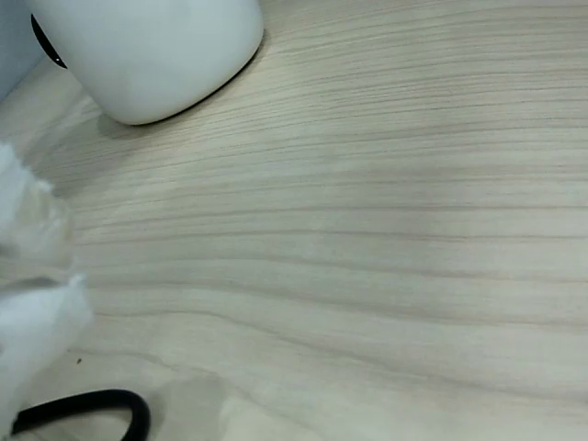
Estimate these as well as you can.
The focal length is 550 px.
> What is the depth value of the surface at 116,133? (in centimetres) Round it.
9
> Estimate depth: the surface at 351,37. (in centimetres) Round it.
8
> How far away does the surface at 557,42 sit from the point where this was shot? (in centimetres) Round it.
6
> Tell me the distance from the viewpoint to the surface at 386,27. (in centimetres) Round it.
8
